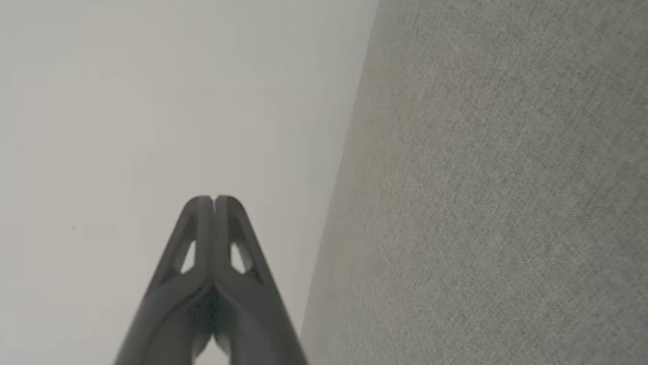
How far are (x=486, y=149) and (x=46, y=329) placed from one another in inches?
26.73

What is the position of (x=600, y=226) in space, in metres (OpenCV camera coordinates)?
(0.084, 0.013, 0.174)

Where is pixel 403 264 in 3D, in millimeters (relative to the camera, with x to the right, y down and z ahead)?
(45, 49, 318)

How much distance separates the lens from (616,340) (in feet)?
0.57

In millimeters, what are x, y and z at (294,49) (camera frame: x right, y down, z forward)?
(-33, -149, 540)

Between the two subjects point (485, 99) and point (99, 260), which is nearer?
point (485, 99)

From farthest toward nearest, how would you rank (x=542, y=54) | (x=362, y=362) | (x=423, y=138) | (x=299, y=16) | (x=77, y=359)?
(x=77, y=359), (x=299, y=16), (x=362, y=362), (x=423, y=138), (x=542, y=54)

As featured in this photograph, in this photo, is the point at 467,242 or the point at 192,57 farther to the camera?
the point at 192,57

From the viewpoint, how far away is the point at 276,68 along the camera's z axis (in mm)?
544

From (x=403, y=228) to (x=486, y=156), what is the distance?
0.324ft

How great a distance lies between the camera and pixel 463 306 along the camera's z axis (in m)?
0.25

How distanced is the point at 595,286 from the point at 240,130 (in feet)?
1.44

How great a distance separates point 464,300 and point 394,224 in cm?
8.3

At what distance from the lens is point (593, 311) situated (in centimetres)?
18.0

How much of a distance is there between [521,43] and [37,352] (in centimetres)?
76.2

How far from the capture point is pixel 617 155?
165 mm

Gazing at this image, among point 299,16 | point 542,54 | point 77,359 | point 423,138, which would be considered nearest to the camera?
point 542,54

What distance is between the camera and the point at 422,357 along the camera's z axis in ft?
0.98

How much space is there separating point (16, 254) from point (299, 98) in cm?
42.7

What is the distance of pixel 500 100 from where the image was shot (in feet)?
0.71

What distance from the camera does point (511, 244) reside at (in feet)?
0.71

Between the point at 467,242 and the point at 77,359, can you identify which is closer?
the point at 467,242

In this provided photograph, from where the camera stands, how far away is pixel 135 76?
1.651 feet
